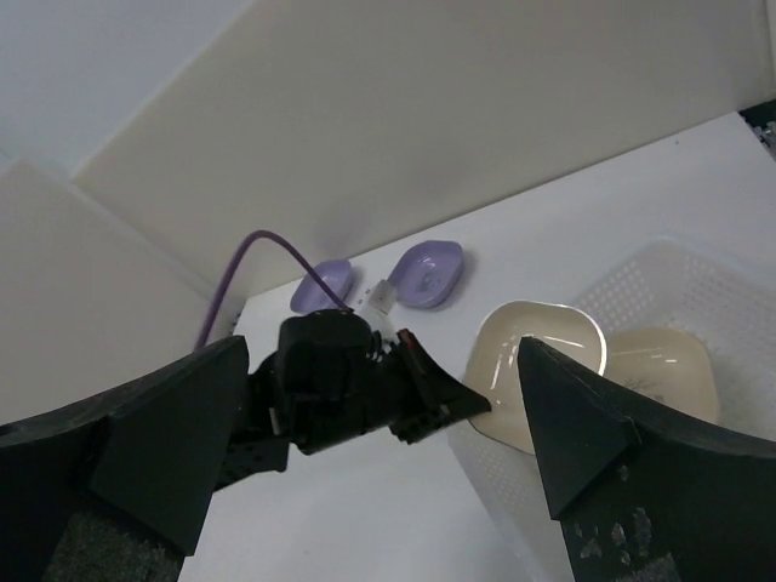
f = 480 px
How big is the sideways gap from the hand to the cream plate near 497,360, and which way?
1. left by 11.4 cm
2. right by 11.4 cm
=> 2
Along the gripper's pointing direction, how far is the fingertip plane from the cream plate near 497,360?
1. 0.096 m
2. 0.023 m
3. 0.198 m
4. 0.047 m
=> 3
